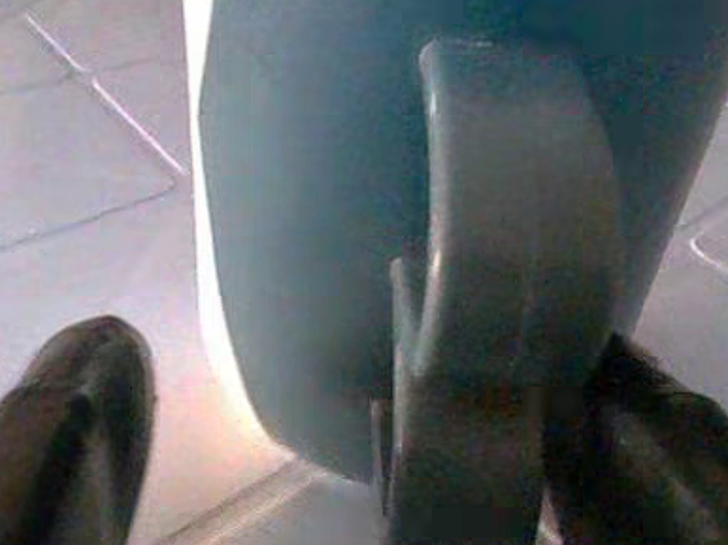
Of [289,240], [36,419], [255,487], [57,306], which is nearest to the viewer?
[36,419]

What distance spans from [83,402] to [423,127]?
0.043 m

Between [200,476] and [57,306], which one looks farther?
[57,306]

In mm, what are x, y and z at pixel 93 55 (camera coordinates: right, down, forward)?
(-114, -91, 315)

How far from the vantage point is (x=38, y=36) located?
33.3 cm

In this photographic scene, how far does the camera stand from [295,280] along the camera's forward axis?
0.092 metres

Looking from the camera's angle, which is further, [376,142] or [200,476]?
[200,476]

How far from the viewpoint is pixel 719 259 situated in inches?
8.87

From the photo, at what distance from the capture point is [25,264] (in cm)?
18.0

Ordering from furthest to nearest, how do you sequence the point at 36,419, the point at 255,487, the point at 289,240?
the point at 255,487
the point at 289,240
the point at 36,419

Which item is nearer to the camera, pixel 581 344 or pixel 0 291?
pixel 581 344

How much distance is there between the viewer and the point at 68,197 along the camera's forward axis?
211 millimetres

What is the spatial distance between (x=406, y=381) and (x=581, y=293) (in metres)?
0.018

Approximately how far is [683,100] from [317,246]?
44 mm

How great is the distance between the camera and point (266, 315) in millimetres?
99

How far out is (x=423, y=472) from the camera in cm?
7.2

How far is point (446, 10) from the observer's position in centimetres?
7.5

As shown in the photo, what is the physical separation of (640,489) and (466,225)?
30mm

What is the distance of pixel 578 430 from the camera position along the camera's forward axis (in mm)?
79

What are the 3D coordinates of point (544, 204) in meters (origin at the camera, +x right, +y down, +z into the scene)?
(0.015, -0.006, 0.068)

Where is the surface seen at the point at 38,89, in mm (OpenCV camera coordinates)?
(-122, -69, 279)

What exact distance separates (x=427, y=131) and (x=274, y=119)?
0.060 feet

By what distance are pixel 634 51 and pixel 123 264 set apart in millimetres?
136
